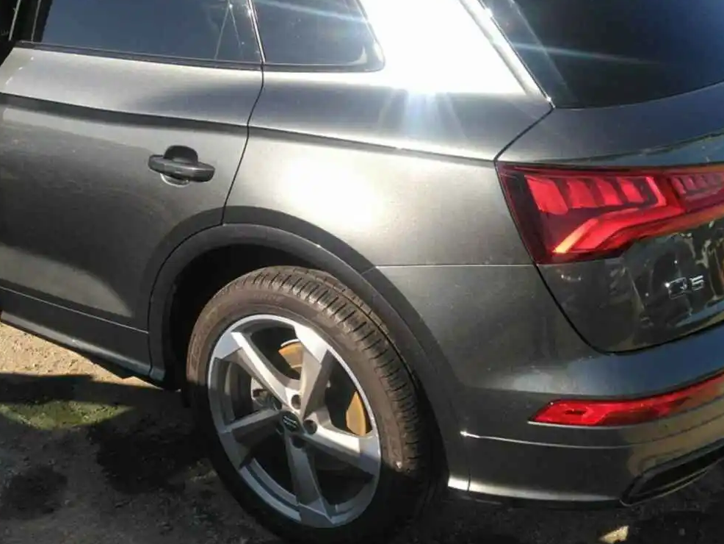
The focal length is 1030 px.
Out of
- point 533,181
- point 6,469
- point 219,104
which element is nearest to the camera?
point 533,181

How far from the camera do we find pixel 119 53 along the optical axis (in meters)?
2.95

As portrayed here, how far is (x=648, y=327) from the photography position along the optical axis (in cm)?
231

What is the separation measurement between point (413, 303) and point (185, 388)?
39.7 inches

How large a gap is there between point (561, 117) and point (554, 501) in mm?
893

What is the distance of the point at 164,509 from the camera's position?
3.12 m

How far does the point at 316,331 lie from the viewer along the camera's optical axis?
260 cm

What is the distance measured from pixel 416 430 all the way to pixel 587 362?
1.59 ft

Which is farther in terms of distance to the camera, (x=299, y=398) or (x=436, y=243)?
(x=299, y=398)

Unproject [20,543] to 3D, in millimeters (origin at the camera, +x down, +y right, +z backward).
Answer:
(789, -992, -2946)

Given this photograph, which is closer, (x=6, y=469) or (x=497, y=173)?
(x=497, y=173)

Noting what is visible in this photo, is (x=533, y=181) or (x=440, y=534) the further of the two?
(x=440, y=534)

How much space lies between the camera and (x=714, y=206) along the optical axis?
2.34 m

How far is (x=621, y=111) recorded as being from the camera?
232 centimetres

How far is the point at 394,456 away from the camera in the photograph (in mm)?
2600

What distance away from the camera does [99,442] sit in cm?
346

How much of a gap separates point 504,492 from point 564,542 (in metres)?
0.62

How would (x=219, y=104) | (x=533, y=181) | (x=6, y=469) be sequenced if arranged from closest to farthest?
(x=533, y=181)
(x=219, y=104)
(x=6, y=469)

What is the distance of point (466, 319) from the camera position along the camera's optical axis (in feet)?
7.70

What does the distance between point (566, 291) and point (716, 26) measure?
922 millimetres

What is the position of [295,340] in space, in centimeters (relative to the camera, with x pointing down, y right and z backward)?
(19, -18, -284)

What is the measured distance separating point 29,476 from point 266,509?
852mm

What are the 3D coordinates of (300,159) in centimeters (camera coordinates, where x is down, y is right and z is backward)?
(-27, -15, -251)
